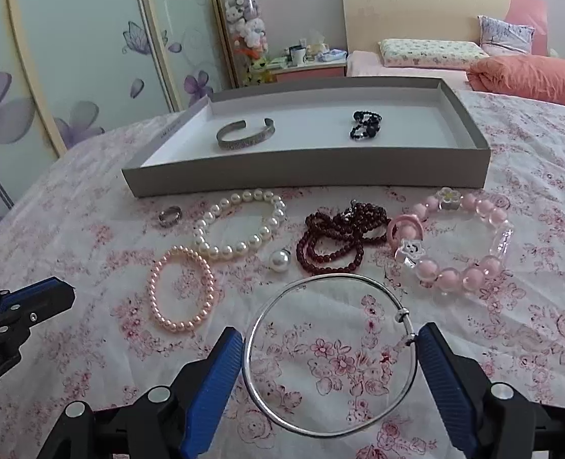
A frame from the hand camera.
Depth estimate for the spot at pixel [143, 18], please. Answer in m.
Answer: 1.218 m
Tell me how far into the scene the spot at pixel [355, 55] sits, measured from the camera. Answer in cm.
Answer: 178.8 cm
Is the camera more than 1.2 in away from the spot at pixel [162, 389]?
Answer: yep
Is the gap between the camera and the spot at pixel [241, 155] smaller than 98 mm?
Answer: nope
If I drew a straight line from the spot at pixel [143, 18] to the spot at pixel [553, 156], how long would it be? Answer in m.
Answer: 1.735 m
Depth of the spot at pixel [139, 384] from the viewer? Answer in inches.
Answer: 5.8 in
